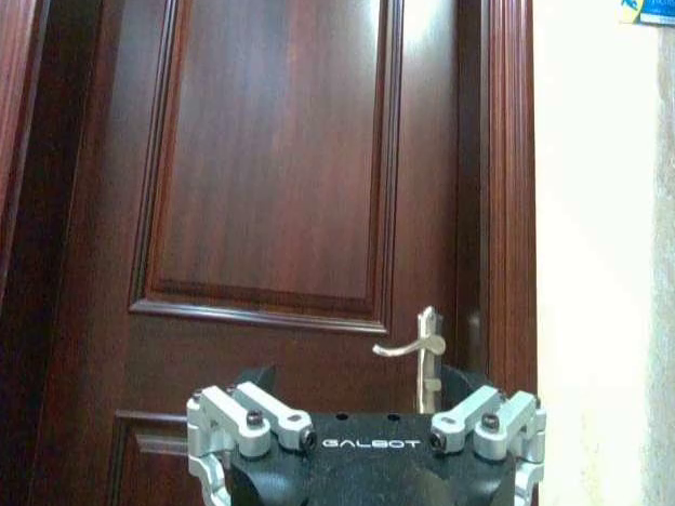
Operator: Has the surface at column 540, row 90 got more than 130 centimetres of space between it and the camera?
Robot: No
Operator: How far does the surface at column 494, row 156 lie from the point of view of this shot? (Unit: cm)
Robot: Its depth is about 53.9 centimetres.
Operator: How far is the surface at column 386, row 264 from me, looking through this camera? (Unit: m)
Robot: The surface at column 386, row 264 sits about 0.618 metres away.
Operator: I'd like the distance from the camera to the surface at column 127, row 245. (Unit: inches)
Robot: Estimated at 23.8 inches.
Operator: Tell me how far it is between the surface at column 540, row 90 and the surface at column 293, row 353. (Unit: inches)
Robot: Around 20.3 inches, point to point.
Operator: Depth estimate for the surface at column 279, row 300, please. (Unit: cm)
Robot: The camera is 60.4 centimetres from the surface at column 279, row 300.
